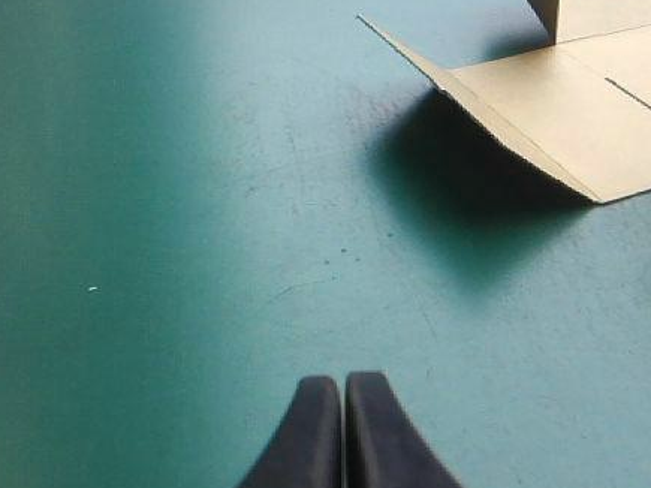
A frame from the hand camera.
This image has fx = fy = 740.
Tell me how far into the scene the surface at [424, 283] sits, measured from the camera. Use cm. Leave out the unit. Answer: 39.0
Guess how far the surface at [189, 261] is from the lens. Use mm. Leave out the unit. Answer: 401
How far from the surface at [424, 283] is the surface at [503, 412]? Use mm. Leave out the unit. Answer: 86
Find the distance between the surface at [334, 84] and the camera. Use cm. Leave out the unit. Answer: 55.2
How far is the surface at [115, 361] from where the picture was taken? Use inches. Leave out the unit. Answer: 13.7
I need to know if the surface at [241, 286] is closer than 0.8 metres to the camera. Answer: yes
